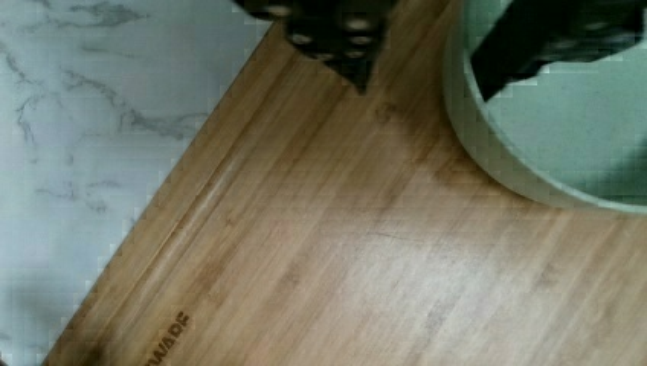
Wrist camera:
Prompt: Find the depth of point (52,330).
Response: Approximately 8.5 in.

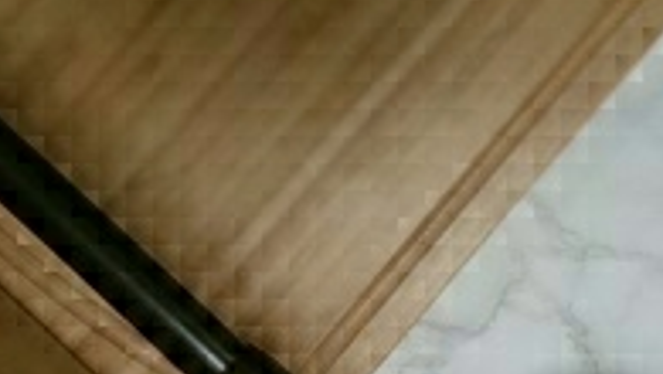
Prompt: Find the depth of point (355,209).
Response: Approximately 17.2 in.

